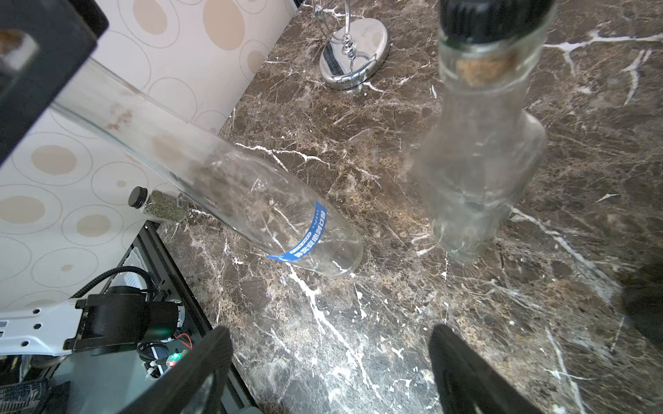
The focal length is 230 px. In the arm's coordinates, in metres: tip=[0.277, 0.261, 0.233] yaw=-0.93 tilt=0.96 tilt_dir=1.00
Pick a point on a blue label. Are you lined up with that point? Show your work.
Blue label: at (305, 240)
Where the gripper would land if lowered straight down: (414, 323)
Error right in the picture ≈ -0.056 m
Error up in the picture ≈ 0.060 m
Picture right, in the arm's axes = (cos(yaw), sin(yaw)) = (cos(-0.93), sin(-0.93)) = (0.598, -0.802)
Picture up, in the arm's axes = (-sin(yaw), cos(yaw)) = (0.802, 0.598)
Move = error right × picture right + error up × picture up = -0.056 × (0.598, -0.802) + 0.060 × (0.802, 0.598) = (0.015, 0.081) m
New position = tip + move = (0.277, 0.261) + (0.015, 0.081) = (0.292, 0.342) m
Length of the move = √(0.015² + 0.081²) = 0.082 m
Lined up (within 0.02 m)? 0.082 ≥ 0.02, so no
